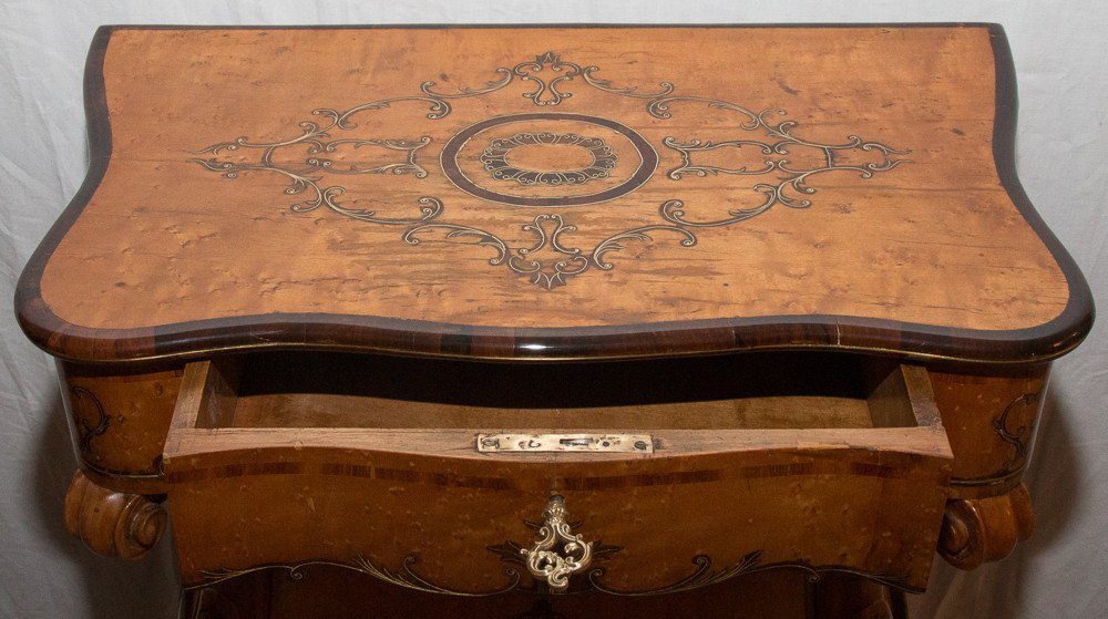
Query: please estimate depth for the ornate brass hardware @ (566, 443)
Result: The depth is 102.3 cm.
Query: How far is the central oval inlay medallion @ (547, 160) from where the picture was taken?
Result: About 122.3 cm from the camera.
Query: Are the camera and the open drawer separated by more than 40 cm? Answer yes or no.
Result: Yes.
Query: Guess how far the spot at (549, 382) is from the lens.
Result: I'd say 123.9 cm.
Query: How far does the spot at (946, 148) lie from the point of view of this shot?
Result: It's about 122.5 cm away.
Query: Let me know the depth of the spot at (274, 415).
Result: Around 119.4 cm.
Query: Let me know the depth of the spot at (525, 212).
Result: It's 116.6 cm away.
